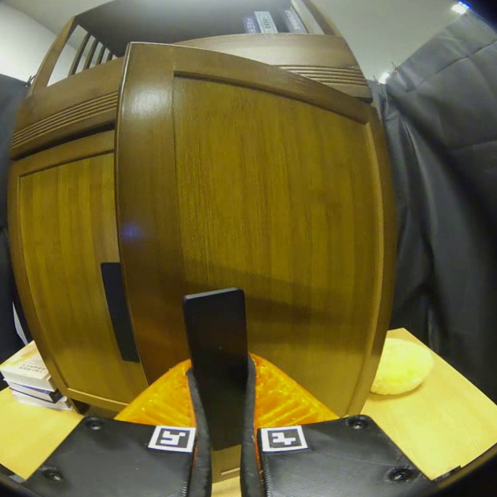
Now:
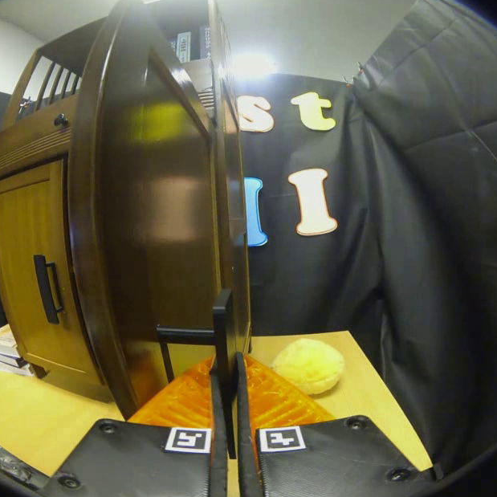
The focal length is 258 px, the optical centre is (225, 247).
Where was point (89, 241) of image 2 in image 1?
moved
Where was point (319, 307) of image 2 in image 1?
hidden
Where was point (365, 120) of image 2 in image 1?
[402, 119]
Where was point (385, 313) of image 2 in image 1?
[432, 308]
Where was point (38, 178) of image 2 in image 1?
[103, 146]
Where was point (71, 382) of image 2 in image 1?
hidden
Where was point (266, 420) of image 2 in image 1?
on the gripper
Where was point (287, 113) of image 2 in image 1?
hidden
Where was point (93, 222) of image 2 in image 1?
moved
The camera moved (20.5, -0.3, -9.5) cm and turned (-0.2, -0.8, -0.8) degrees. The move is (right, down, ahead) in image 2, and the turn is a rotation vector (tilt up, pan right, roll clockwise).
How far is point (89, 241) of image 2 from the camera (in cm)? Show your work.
Match in image 1: it moved, so can't triangulate
Depth ≈ 11.6 cm
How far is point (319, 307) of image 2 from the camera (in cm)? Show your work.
Match in image 1: hidden, so can't triangulate
Depth ≈ 109.7 cm
